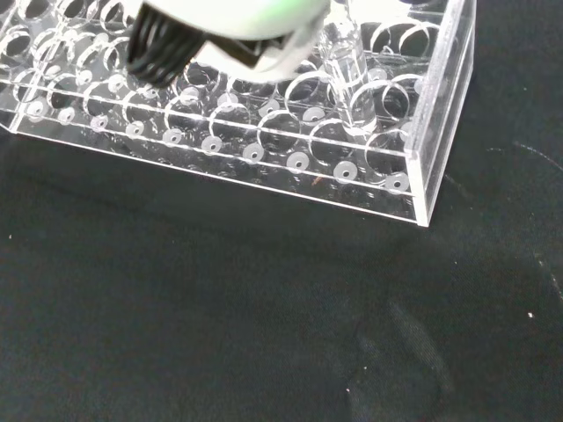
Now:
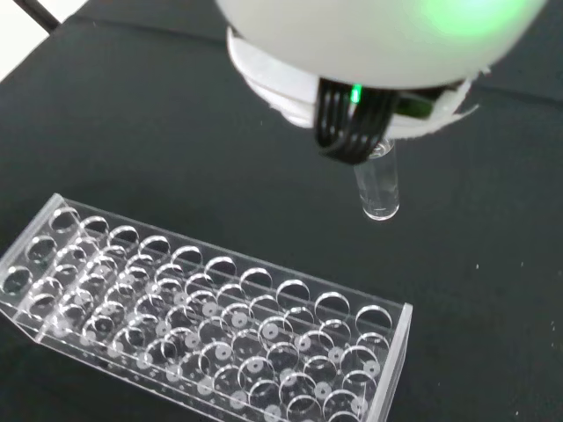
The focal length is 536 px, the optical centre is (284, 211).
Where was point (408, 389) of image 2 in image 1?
[480, 107]
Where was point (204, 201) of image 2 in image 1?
out of view
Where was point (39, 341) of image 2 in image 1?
[15, 130]
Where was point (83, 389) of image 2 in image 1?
[74, 174]
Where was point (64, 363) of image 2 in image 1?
[49, 150]
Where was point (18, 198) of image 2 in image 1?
out of view
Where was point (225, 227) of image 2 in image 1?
out of view
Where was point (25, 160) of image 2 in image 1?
out of view
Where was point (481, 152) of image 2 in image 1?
out of view
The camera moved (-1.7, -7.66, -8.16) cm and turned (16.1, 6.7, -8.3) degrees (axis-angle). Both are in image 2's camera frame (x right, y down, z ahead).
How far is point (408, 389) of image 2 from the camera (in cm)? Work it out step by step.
Match in image 1: (480, 107)
Lens distortion: small
Corrected for the turn = (480, 107) rotated by (-16.1, -6.7, 8.3) degrees = (412, 283)
Disparity in y = 283 - 389 = -106 px
Pixels from centre = 283 - 211 = 72 px
Depth = (focal length * move down - pixels from centre * move ahead) / disparity = (536 * (-7.66) - 72 * (-8.16)) / (-106) = (-4105.76 - (-587.52)) / (-106) = -3518.24 / (-106) = 33.2 cm
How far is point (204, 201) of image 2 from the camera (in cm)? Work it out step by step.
Match in image 1: out of view, so can't triangulate
Depth by eye ≈ 44.3 cm
